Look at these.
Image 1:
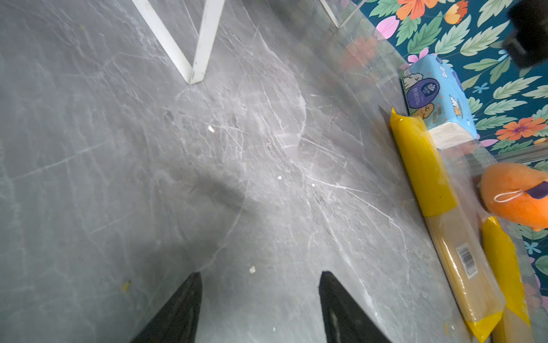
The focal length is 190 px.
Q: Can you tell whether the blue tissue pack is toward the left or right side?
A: Right
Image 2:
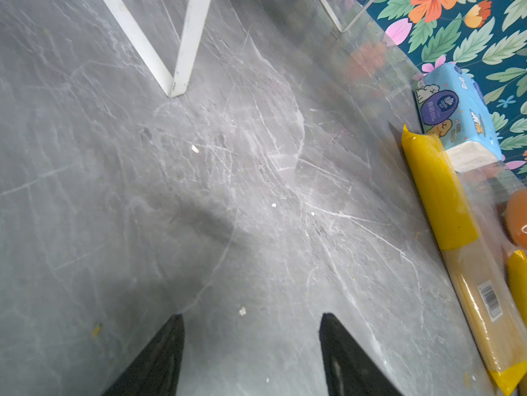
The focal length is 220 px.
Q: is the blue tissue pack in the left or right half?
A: Right
